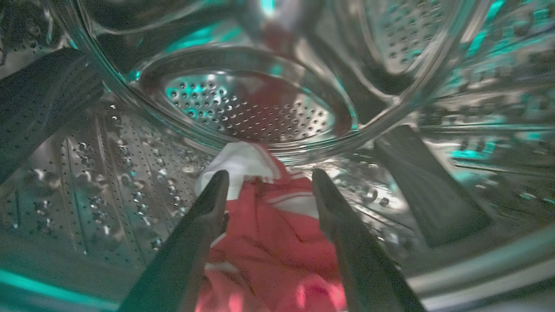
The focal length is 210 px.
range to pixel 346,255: 6.5 cm.
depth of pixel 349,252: 6.5 cm.
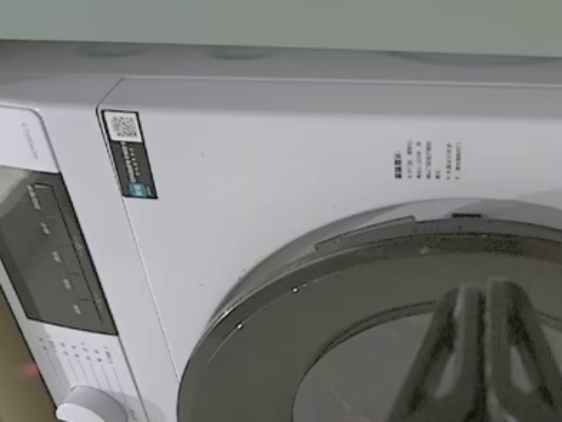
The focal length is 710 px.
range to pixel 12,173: 56.8 cm.
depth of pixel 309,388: 61.0 cm.
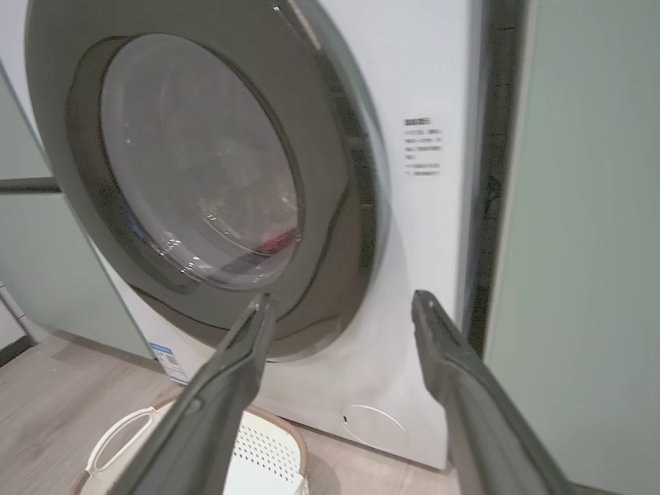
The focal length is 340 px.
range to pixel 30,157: 53.2 cm.
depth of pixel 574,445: 38.0 cm.
